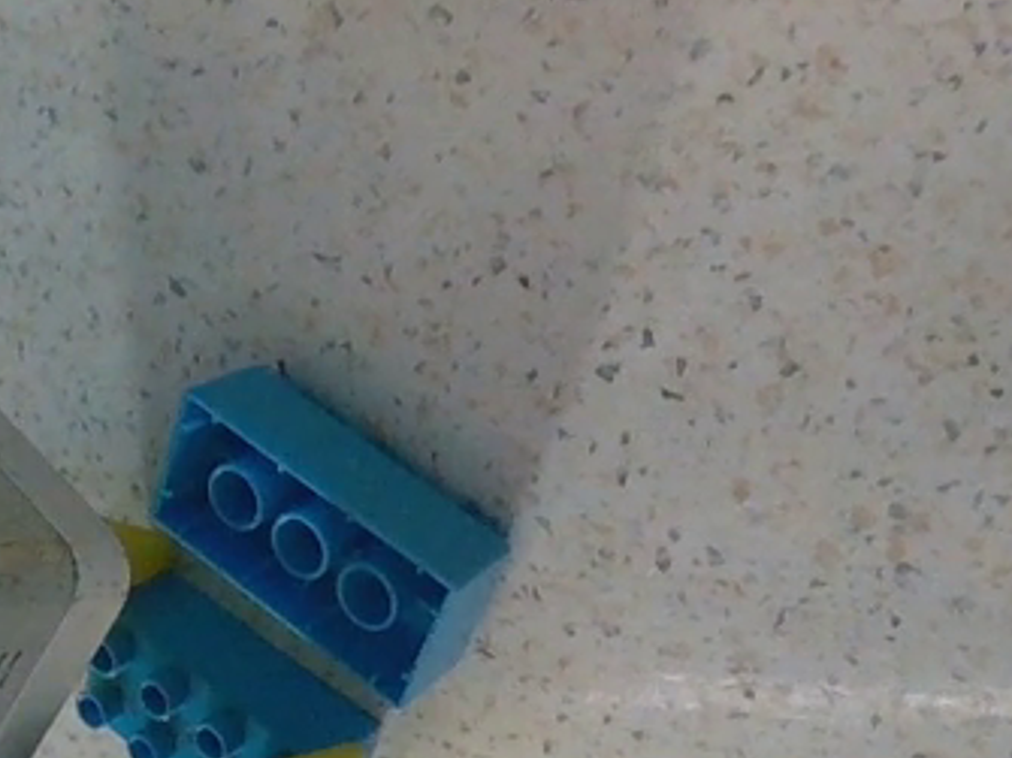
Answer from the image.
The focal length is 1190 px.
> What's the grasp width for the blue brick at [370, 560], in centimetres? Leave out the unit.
4
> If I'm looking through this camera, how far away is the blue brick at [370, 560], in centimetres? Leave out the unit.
20
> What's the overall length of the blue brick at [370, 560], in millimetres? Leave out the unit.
66
